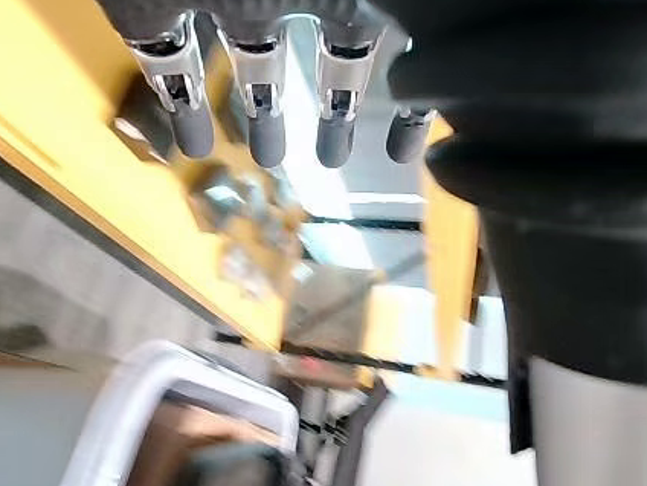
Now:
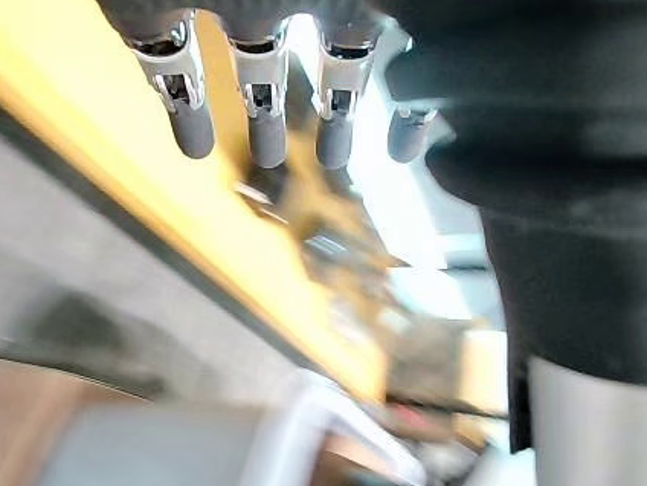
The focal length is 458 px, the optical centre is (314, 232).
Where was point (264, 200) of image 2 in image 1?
[144, 139]
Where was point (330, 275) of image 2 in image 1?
[229, 227]
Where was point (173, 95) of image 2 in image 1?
on the gripper
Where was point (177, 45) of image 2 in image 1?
on the gripper
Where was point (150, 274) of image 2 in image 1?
[15, 216]
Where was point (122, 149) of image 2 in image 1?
out of view
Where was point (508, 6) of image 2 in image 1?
on the gripper
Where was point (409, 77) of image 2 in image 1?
on the gripper
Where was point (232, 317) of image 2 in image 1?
[121, 264]
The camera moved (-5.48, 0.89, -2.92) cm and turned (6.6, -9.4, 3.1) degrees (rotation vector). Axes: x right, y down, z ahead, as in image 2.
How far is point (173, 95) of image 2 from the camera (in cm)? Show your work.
In image 1: it moves with the camera, so can't triangulate
Depth ≈ 14.4 cm
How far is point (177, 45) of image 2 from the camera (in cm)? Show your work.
In image 1: it moves with the camera, so can't triangulate
Depth ≈ 11.9 cm
